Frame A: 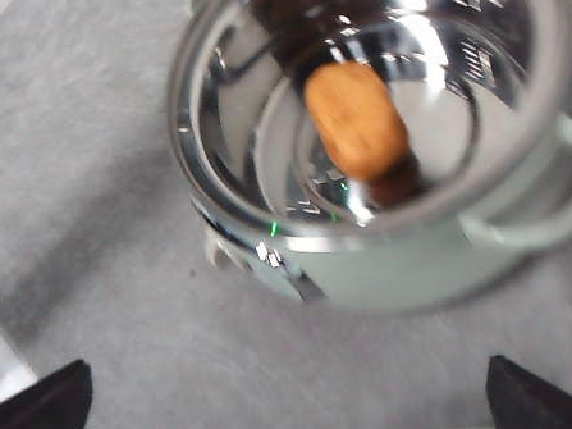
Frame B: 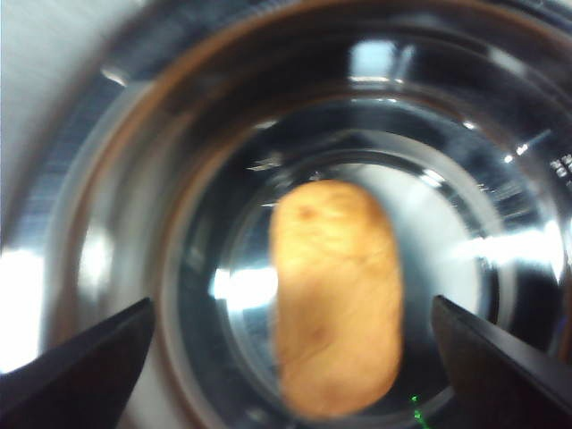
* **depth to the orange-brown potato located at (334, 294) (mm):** 139
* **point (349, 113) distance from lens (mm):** 187
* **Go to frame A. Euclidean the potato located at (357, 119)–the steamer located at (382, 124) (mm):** 15
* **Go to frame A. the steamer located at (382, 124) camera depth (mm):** 353
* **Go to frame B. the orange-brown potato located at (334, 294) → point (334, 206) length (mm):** 33
